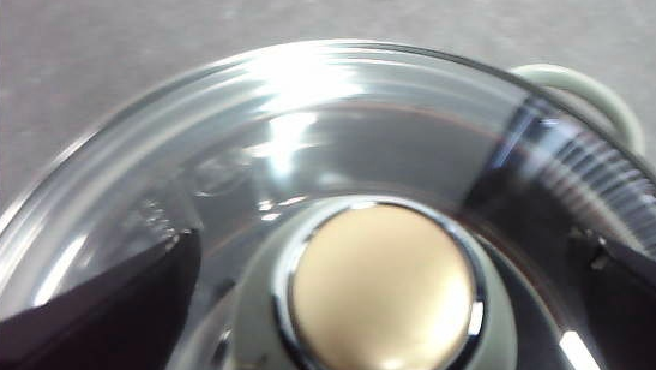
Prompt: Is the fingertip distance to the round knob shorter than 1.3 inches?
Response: yep

